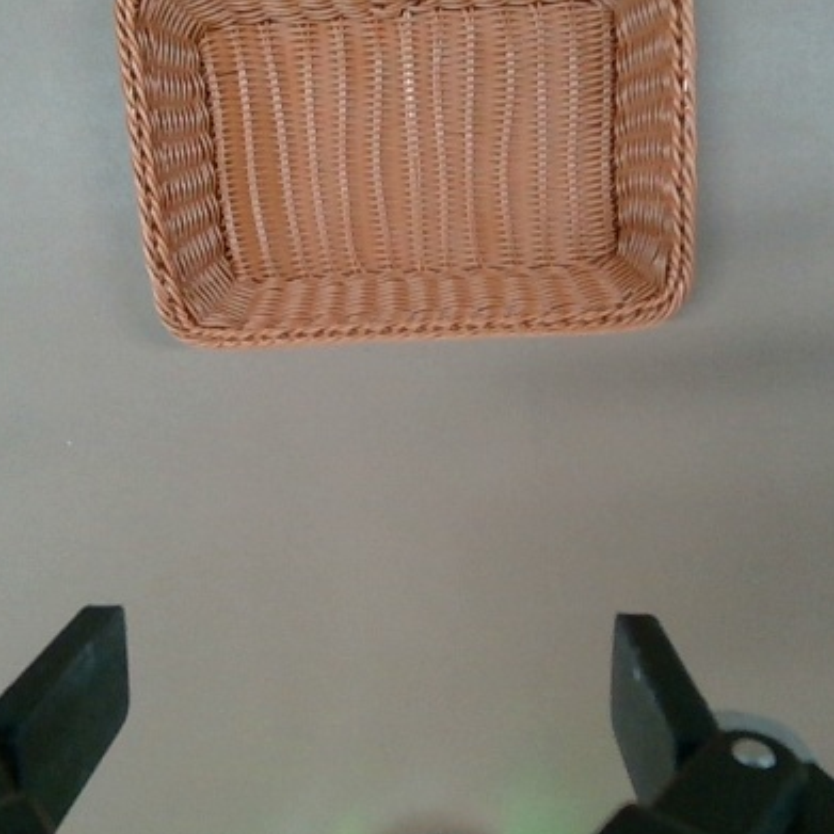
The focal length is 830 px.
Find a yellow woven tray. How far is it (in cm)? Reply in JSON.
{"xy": [406, 133], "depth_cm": 56.4}
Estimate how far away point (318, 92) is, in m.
0.56
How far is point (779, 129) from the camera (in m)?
0.56
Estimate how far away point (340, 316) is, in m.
0.55
